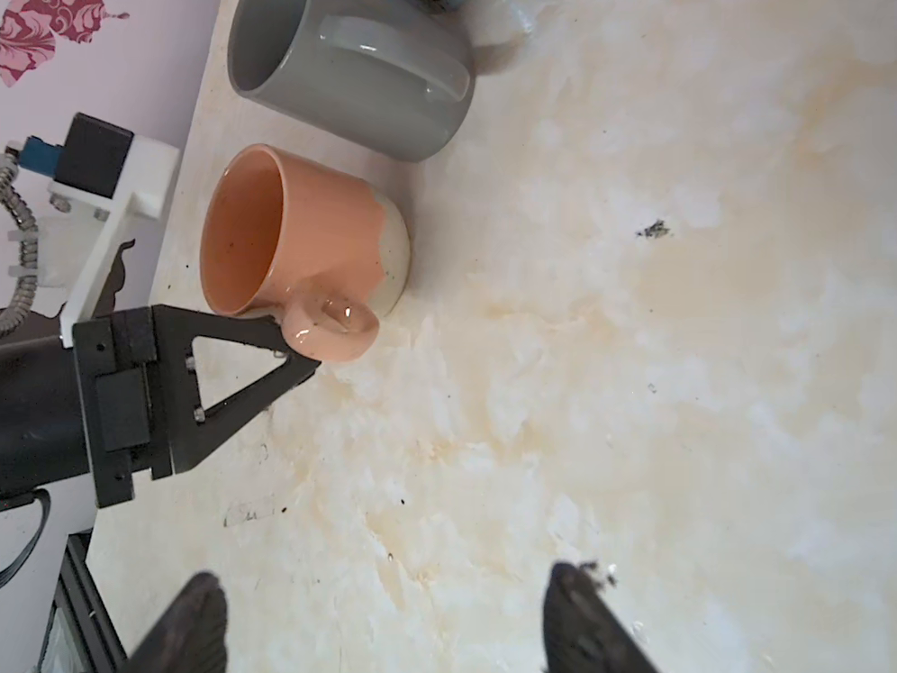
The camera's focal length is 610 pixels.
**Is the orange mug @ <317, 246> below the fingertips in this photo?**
No.

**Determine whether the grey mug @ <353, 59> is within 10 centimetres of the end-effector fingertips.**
No

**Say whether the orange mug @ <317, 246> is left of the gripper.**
Yes

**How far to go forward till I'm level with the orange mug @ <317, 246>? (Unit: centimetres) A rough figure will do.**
20 centimetres forward.

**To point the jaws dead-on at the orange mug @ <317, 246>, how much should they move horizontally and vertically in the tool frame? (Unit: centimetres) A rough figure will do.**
3 centimetres left / 4 centimetres down.

